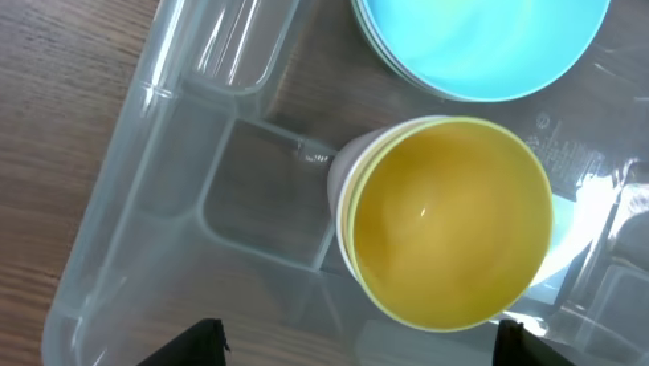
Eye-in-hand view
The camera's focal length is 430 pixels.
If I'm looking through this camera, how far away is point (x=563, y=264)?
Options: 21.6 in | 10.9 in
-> 10.9 in
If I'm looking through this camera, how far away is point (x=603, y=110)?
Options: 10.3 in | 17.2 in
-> 10.3 in
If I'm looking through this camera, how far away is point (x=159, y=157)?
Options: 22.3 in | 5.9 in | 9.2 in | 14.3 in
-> 9.2 in
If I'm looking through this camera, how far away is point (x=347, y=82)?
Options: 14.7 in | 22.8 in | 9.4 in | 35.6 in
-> 9.4 in
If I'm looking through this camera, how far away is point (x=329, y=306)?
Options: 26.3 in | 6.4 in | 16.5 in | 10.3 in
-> 10.3 in
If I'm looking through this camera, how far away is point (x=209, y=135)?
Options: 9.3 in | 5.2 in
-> 9.3 in
